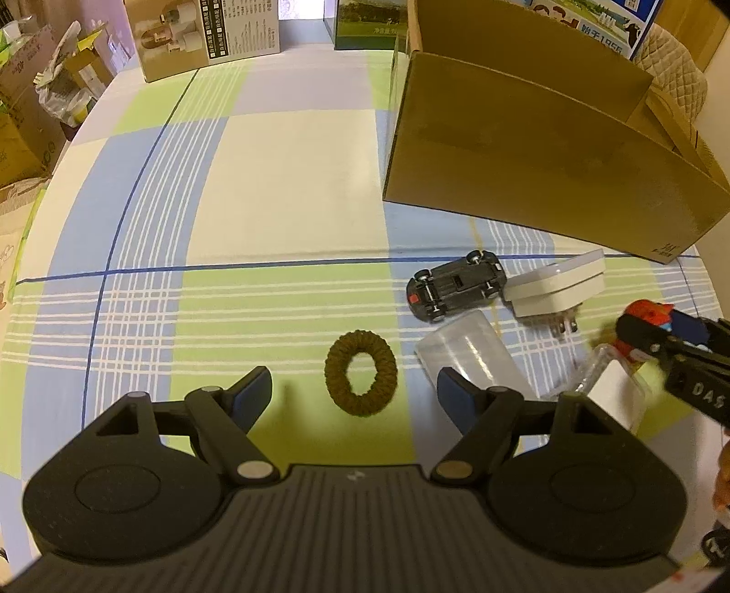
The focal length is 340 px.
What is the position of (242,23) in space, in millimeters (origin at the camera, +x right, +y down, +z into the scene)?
(-134, -317, 295)

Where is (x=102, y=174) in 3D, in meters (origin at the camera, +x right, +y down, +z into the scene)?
(-0.249, -0.113, 0.251)

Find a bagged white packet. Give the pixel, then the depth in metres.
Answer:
(616, 397), 0.162 metres

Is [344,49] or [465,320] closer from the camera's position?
[465,320]

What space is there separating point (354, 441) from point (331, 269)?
112 millimetres

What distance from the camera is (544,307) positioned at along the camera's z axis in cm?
18.7

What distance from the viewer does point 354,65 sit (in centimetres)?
34.6

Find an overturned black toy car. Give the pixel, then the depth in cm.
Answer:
(456, 285), 21.2 cm

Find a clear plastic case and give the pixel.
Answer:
[470,356]

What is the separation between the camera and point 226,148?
0.890 feet

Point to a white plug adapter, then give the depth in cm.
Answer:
[557, 288], 17.2 cm

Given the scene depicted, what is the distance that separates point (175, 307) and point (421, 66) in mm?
210

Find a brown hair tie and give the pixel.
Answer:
(361, 372)

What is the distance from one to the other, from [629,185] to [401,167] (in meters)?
0.18

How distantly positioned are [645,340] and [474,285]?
0.12 m

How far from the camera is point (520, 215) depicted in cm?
24.5

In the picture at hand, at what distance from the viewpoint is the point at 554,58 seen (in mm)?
273

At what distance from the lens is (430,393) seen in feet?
0.65

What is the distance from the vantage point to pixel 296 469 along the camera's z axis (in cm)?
6.0

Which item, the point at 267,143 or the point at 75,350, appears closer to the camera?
the point at 75,350

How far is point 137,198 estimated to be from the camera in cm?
24.2

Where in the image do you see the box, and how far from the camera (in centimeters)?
[525,169], 19.9 centimeters

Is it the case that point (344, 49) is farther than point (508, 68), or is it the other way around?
point (344, 49)
